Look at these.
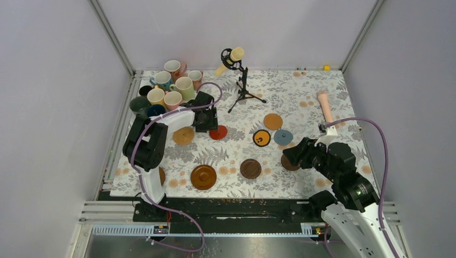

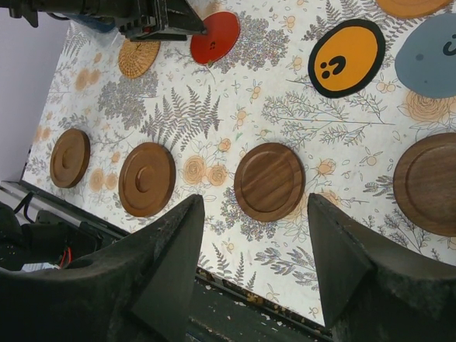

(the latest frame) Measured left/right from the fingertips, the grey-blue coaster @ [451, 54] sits 18.2 cm right.
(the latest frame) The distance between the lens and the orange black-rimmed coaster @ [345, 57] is 36.4 cm.
